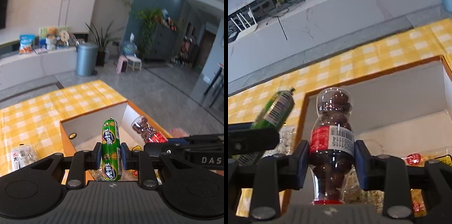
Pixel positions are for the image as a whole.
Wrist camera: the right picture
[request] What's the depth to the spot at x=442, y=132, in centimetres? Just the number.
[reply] 34.2
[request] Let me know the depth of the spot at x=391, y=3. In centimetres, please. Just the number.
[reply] 145.5
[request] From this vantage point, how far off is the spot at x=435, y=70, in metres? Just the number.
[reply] 0.311
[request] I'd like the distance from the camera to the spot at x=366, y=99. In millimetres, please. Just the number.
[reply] 355
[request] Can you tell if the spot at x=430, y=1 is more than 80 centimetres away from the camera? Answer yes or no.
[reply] yes
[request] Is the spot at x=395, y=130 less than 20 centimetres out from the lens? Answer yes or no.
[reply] no
